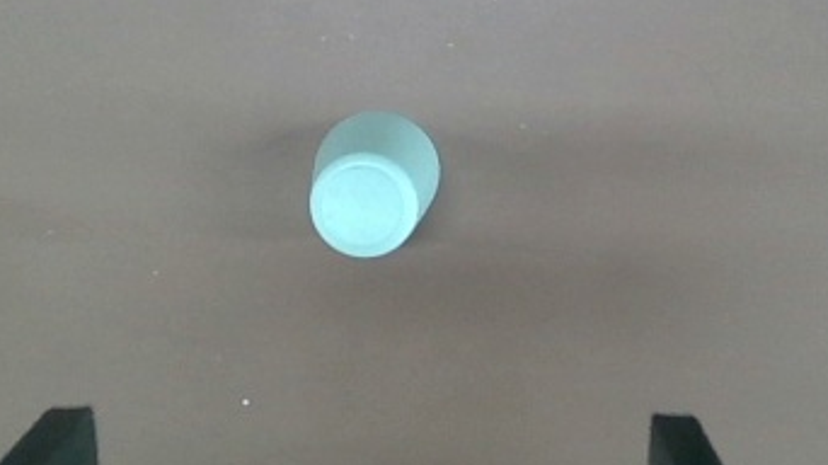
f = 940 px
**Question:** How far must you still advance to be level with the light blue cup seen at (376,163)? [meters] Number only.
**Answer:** 0.322

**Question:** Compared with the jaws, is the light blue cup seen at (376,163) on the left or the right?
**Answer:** left

